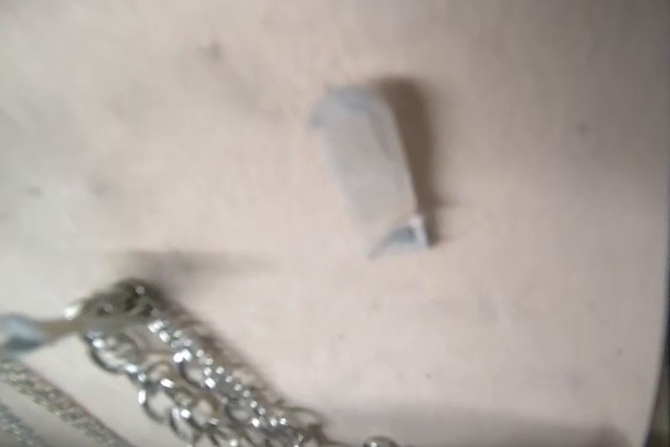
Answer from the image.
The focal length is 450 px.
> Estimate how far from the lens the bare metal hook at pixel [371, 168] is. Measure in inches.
2.0
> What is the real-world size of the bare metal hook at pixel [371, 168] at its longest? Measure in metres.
0.021
